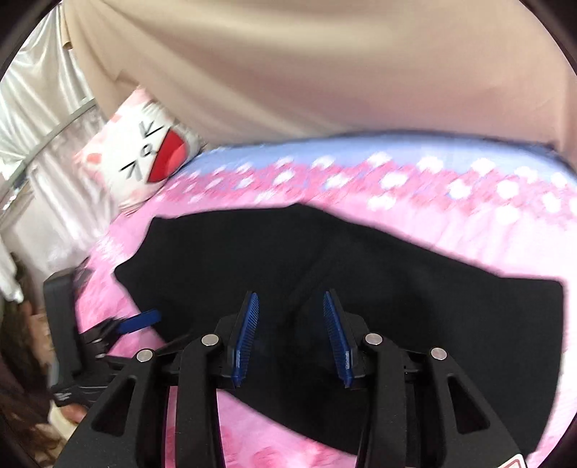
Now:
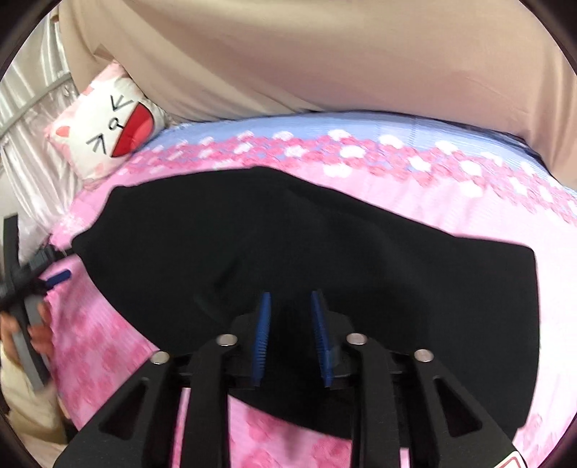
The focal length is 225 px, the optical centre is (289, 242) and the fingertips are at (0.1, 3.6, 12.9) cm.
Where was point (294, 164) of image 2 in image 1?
[336, 196]
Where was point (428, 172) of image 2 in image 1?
[468, 197]
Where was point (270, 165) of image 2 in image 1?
[312, 198]
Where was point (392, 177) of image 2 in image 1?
[433, 206]
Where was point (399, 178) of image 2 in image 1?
[440, 208]
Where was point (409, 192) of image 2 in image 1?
[451, 223]
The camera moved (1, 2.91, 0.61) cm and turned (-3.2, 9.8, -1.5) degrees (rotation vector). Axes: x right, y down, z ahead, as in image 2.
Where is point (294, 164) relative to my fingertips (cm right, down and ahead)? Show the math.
Same point in image 1: (336, 196)
Lens distortion: too large to triangulate
Depth by eye: about 31.2 cm
Right of the camera: about 0.6 cm
Down from the camera: about -11.3 cm
Offset = (right, down, depth) - fingertips = (0.6, -11.3, 31.2) - (0.1, 3.6, 12.9) = (0.5, -14.9, 18.3) cm
Would the fingertips close on that exact spot? no
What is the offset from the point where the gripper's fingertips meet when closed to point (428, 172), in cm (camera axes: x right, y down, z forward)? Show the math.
Same point in image 1: (468, 197)
Lens distortion: too large to triangulate
Depth by eye: about 25.4 cm
Right of the camera: about 19.0 cm
Down from the camera: about -9.6 cm
Offset = (right, down, depth) - fingertips = (19.0, -9.6, 25.4) - (0.1, 3.6, 12.9) = (18.9, -13.2, 12.5) cm
Would the fingertips close on that exact spot? no
